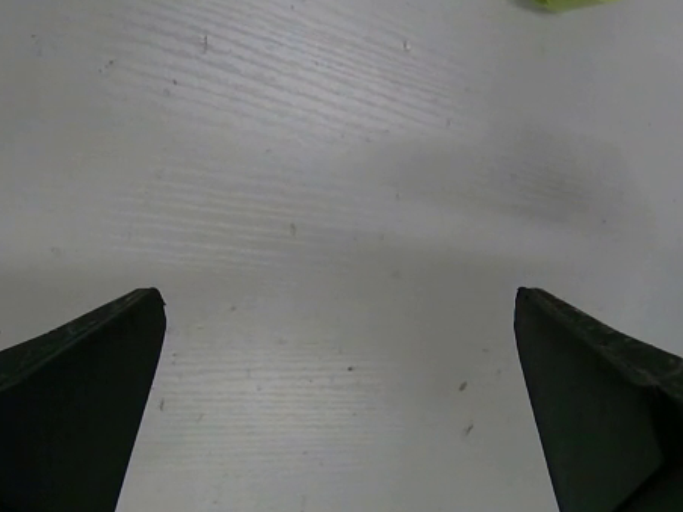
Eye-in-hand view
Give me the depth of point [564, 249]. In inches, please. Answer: 12.8 inches
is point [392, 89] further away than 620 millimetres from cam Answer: No
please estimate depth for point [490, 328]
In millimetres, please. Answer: 312 millimetres
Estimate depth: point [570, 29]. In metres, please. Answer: 0.295 metres
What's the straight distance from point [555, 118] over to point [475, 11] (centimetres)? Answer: 7.4 centimetres
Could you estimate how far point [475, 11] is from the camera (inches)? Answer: 10.5 inches
